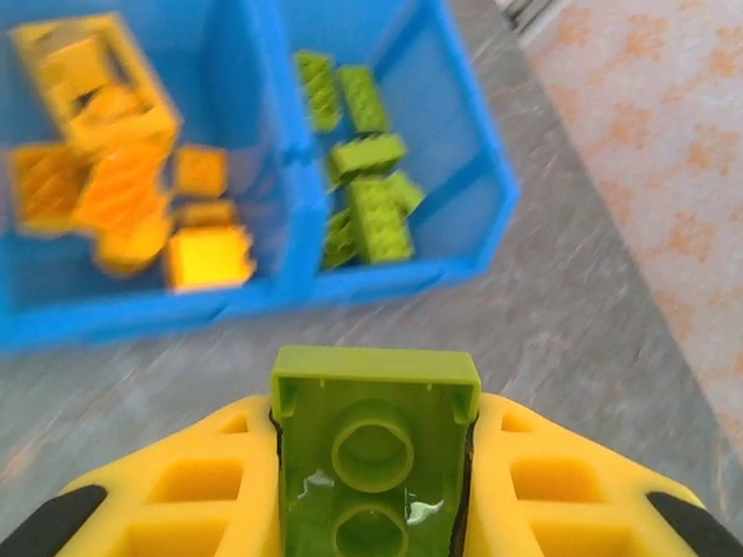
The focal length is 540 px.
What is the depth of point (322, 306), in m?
0.385
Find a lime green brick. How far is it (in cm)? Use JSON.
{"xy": [374, 155], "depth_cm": 41.7}
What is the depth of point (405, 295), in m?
0.394
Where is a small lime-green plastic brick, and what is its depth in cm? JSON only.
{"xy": [315, 67], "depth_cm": 44.2}
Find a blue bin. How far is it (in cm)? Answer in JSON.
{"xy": [219, 0], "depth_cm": 36.1}
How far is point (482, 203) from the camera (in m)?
0.377
